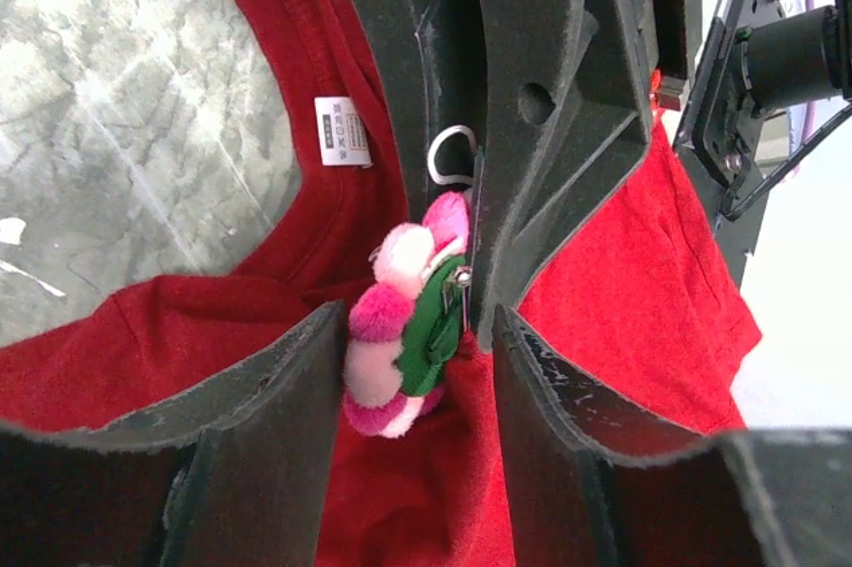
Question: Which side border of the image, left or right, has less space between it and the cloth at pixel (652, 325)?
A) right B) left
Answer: A) right

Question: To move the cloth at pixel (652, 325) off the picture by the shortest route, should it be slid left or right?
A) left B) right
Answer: B) right

